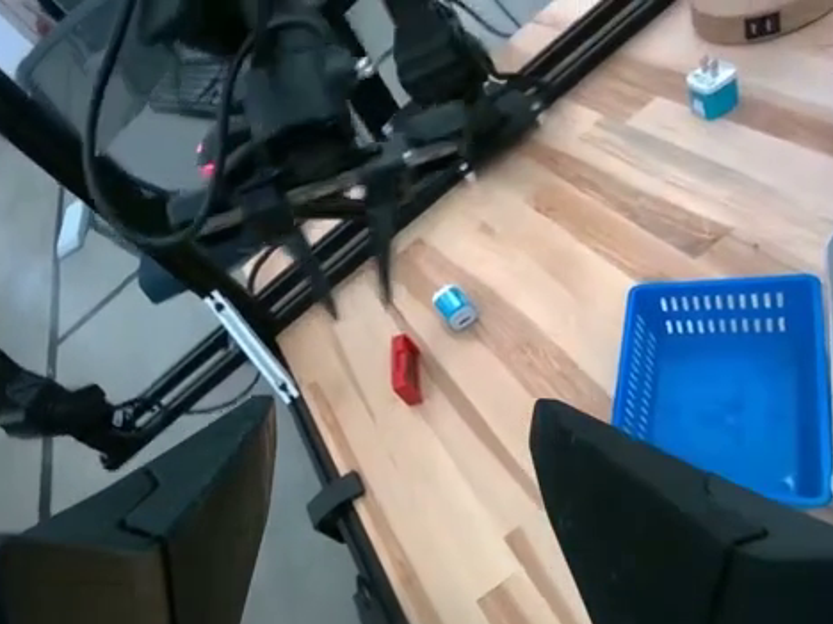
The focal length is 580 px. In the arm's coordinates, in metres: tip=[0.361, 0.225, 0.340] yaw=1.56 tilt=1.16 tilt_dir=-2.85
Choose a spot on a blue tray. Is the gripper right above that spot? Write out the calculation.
Blue tray: at (725, 365)
Where the gripper would land: below the image
Offset right in the image ≈ 0.083 m
Offset up in the image ≈ 0.194 m
Image right, in the arm's axes = (cos(yaw), sin(yaw)) = (cos(1.56), sin(1.56)) = (0.011, 1.000)
Image up, in the arm's axes = (-sin(yaw), cos(yaw)) = (-1.000, 0.011)
Move = offset right × image right + offset up × image up = 0.083 × (0.011, 1.000) + 0.194 × (-1.000, 0.011) = (-0.193, 0.085) m
Target = tip + move = (0.361, 0.225) + (-0.193, 0.085) = (0.168, 0.310) m
Distance to move = √((-0.193)² + 0.085²) = 0.211 m
Lined up (within 0.02 m)? 0.211 ≥ 0.02, so no
